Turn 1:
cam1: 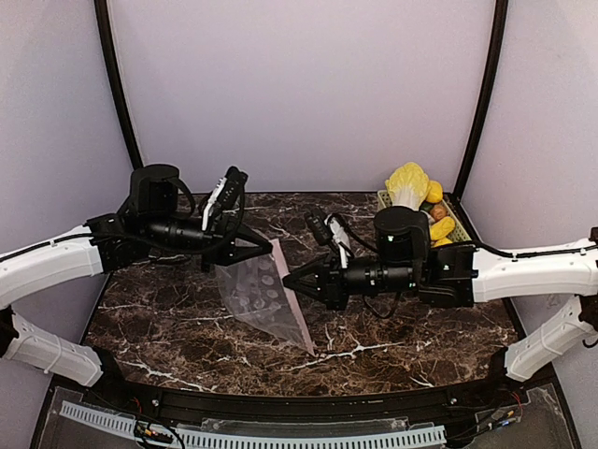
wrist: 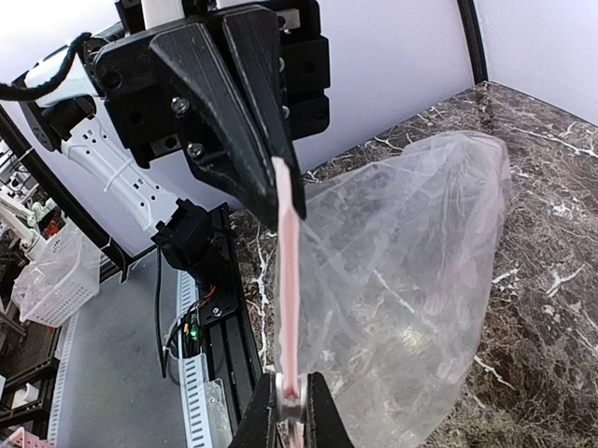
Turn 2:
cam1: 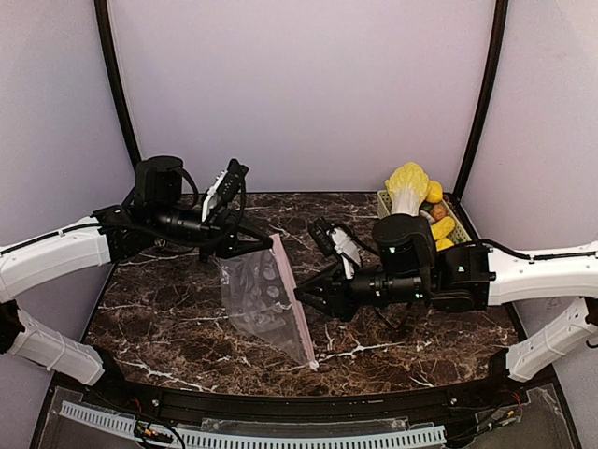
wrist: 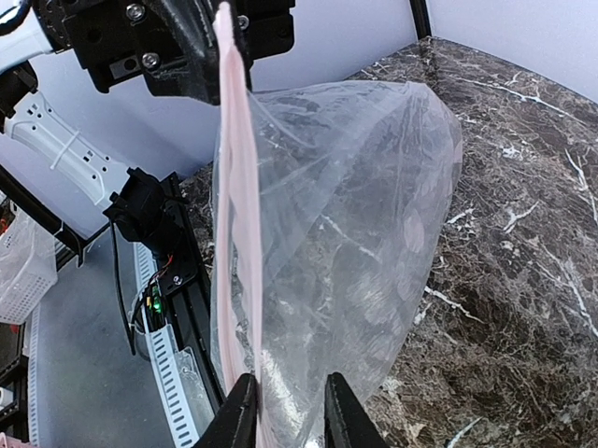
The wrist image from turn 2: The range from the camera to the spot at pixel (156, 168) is 635 mm.
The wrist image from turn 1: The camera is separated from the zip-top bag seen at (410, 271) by 385 mm.
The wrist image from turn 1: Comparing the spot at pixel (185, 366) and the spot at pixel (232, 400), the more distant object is the spot at pixel (185, 366).
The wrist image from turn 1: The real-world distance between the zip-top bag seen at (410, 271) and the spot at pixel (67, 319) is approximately 795 mm.
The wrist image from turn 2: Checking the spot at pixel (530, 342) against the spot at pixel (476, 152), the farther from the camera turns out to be the spot at pixel (476, 152).
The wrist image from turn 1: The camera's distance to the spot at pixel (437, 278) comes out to 361 mm.
